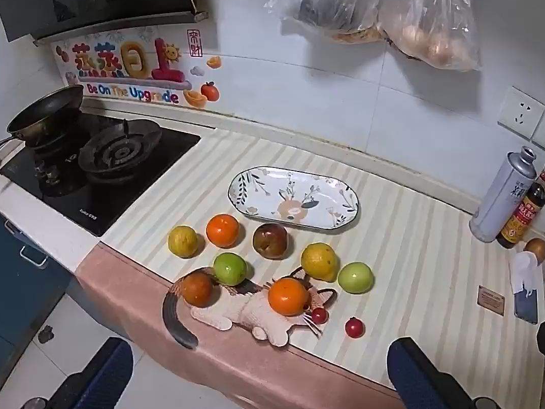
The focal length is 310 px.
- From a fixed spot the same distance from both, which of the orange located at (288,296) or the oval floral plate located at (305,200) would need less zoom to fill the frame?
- the oval floral plate
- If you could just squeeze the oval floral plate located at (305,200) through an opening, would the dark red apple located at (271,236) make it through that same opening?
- yes
